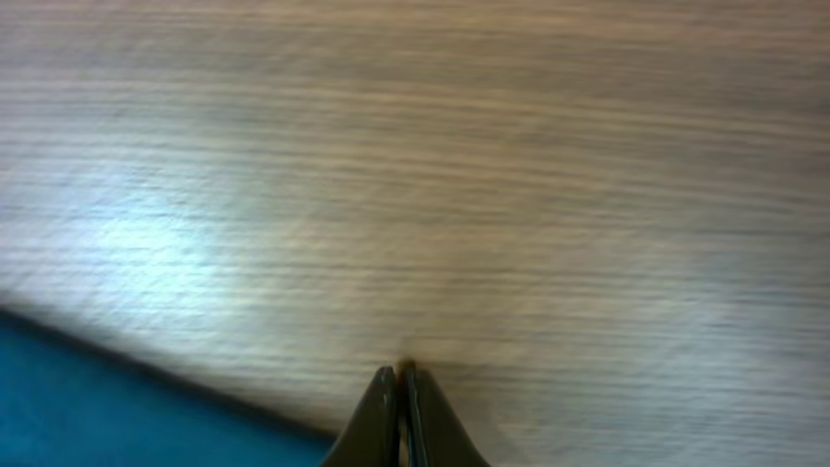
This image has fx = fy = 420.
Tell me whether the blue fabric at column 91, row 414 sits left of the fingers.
Yes
